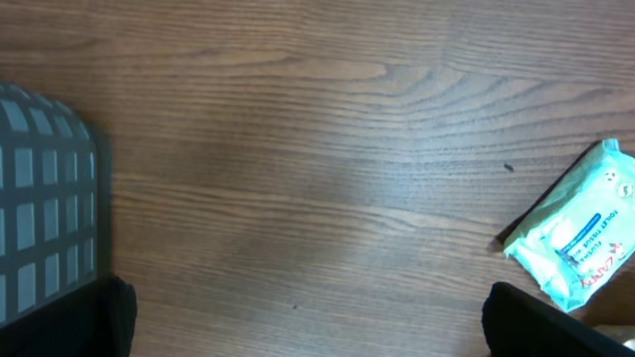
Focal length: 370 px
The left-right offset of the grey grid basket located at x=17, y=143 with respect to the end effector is 6.6 inches left.
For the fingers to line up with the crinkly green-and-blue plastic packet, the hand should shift 8.5 inches right.
